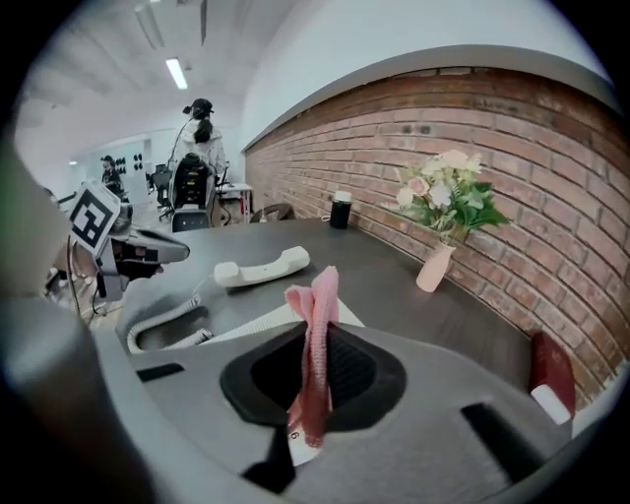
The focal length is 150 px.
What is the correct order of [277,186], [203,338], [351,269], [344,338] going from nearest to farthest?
[344,338], [203,338], [351,269], [277,186]

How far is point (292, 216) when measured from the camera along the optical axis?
1.28 metres

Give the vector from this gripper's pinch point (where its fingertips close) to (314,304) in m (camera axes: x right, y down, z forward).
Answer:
(0.005, -0.010, 0.002)

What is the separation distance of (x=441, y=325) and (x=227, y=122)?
4.83 metres

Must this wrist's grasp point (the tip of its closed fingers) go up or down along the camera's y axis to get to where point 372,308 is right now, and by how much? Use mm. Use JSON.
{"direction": "down", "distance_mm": 66}

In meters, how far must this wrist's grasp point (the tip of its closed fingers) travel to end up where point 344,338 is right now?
0.04

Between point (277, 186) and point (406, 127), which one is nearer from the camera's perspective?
point (406, 127)

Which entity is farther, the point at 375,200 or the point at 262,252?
the point at 375,200

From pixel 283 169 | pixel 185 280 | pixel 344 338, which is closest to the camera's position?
pixel 344 338

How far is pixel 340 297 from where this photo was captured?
0.29 m

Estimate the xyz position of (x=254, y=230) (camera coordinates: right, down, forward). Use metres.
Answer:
(-0.232, -0.063, 0.522)

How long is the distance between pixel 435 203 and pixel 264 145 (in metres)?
2.34

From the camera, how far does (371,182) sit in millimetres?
589

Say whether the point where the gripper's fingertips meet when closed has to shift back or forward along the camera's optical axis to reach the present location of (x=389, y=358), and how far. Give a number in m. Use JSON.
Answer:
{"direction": "back", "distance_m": 0.053}

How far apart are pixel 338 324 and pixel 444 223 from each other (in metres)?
0.29

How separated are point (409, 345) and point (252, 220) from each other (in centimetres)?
152.3

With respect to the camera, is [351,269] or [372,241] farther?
[372,241]

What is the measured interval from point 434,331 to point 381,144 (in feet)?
2.14

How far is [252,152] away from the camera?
2.55 meters

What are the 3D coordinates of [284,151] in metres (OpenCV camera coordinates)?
(-0.312, -0.935, 1.264)

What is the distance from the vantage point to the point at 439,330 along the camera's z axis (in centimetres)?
22.1

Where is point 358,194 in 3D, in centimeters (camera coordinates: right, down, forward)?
(19.5, -25.1, 66.0)

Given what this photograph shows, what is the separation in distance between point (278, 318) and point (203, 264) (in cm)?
27.9

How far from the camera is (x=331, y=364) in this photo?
0.286 ft

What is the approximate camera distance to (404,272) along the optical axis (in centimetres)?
39.6

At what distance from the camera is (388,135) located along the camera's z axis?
469 millimetres

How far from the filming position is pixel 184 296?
0.22 m
